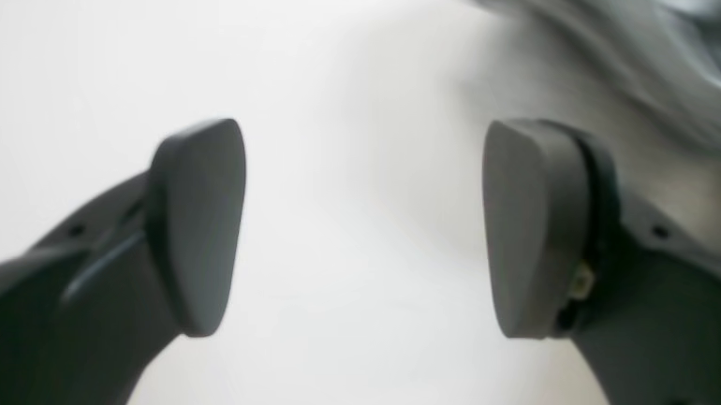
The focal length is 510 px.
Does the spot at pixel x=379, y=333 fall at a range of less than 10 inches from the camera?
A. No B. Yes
B
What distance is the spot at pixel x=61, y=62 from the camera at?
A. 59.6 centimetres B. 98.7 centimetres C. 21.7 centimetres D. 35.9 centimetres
C
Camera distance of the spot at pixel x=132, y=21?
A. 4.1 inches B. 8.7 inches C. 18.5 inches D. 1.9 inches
B
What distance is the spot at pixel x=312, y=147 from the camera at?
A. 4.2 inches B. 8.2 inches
B
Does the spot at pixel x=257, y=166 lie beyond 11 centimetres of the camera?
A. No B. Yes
B
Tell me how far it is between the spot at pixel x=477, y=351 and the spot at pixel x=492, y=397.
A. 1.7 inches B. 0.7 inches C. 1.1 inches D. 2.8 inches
B
